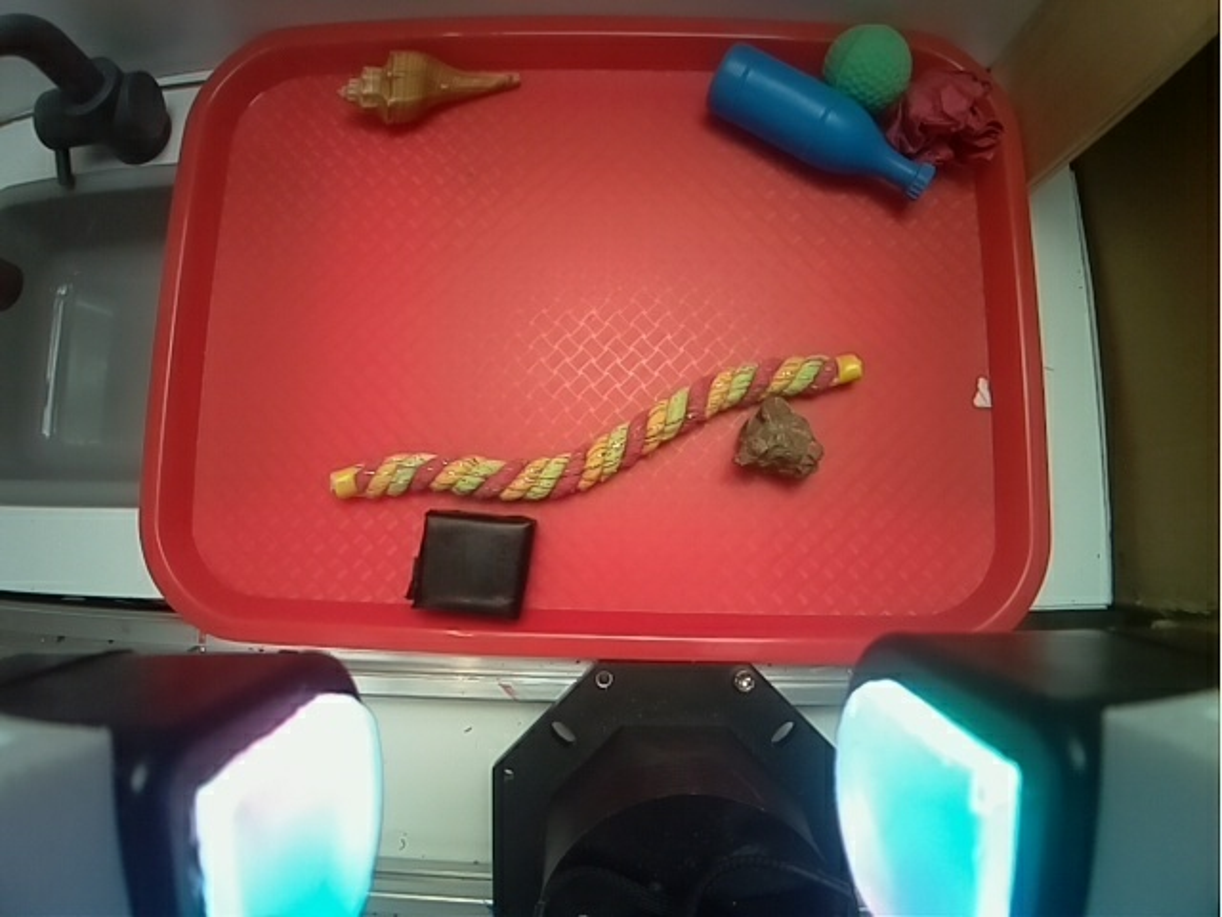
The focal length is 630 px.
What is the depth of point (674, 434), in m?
0.290
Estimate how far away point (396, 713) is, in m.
0.295
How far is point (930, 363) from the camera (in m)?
0.291
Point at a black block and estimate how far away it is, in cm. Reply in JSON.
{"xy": [474, 562], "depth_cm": 27.2}
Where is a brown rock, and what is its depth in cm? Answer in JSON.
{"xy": [781, 440], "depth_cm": 27.3}
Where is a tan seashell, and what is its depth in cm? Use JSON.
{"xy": [411, 86], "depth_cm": 30.1}
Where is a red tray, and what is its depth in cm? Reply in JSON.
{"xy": [594, 616], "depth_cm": 28.5}
